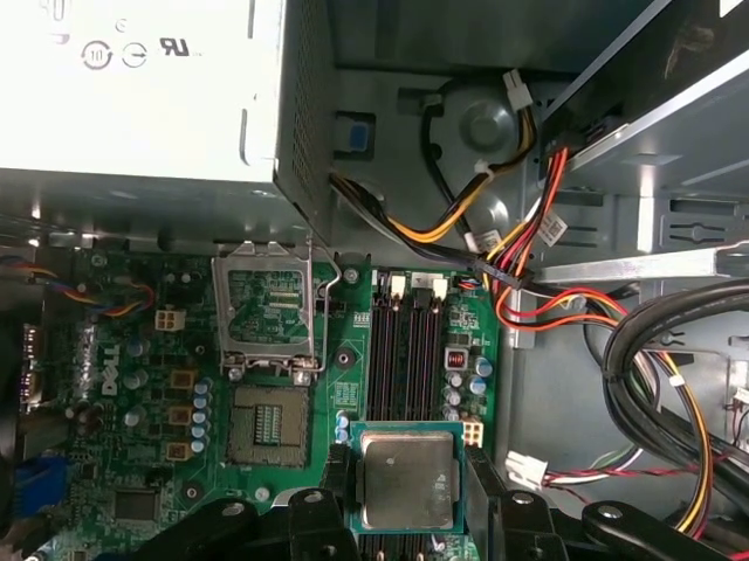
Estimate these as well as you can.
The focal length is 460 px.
Input: Any idea how wide the open cpu socket is?
(A) 3.9 centimeters (B) 1.8 centimeters (C) 2.6 centimeters
Output: (A)
Input: How far away does the open cpu socket sit from the point where this was shot?
(A) 49.0 centimeters (B) 99.9 centimeters (C) 203.8 centimeters (D) 24.0 centimeters
Output: (D)
Input: Guess how far the grey power-supply box is from the lens.
(A) 10.0 centimeters (B) 6.5 centimeters
Output: (A)
Input: How far do you reckon the open cpu socket at (272,427) is from the grey power-supply box at (130,95)?
(A) 34.7 centimeters (B) 18.1 centimeters
Output: (B)
